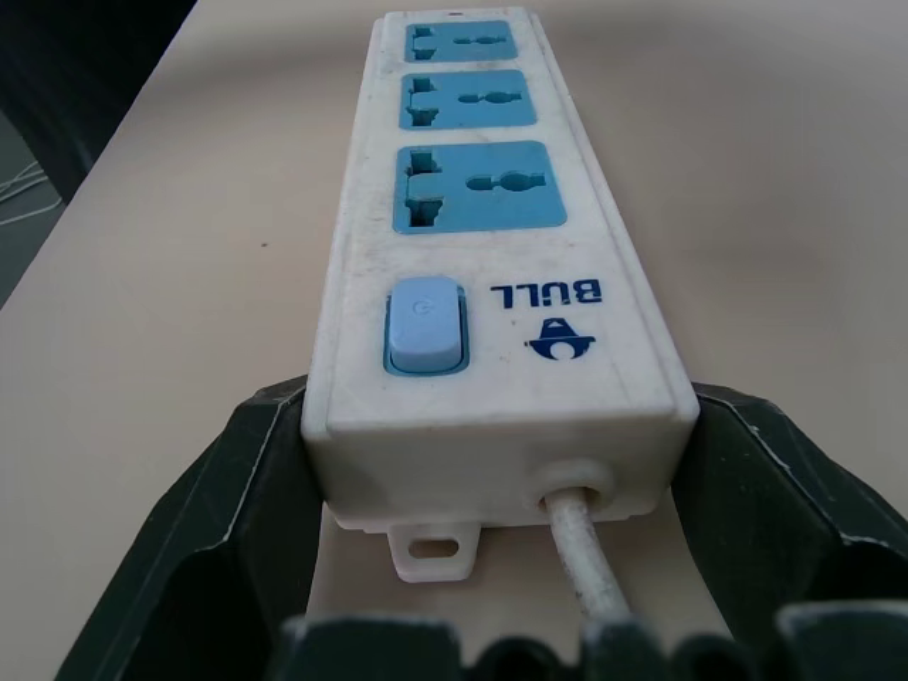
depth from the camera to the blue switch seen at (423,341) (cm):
8.1
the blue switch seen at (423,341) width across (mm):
11
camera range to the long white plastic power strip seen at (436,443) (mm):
77
